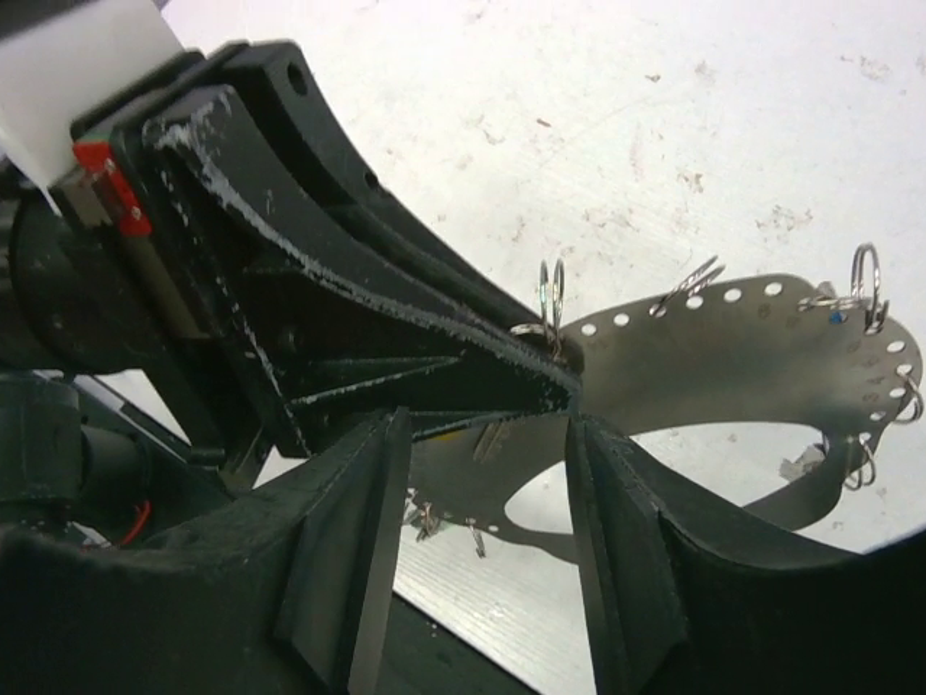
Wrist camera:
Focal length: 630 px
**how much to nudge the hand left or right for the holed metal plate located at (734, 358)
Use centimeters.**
6.7 centimeters to the right, roughly.

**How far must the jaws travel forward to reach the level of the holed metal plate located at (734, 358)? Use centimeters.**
2.4 centimeters.

